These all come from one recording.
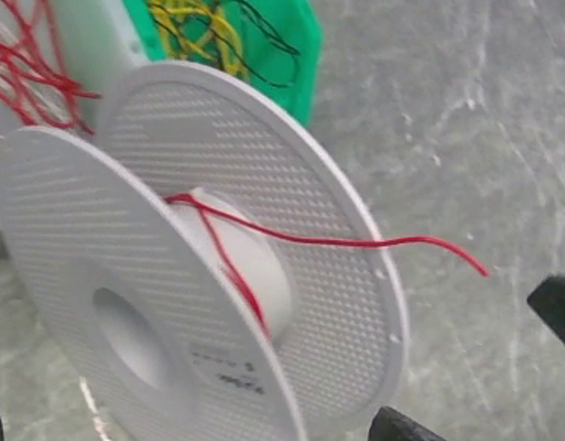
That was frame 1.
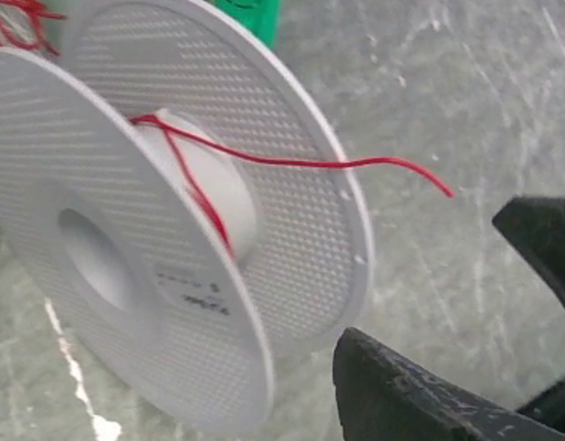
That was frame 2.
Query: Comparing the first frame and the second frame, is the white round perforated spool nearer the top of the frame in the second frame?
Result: yes
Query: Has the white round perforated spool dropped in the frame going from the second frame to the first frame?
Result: yes
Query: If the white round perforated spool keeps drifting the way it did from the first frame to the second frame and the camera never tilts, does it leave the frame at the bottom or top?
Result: top
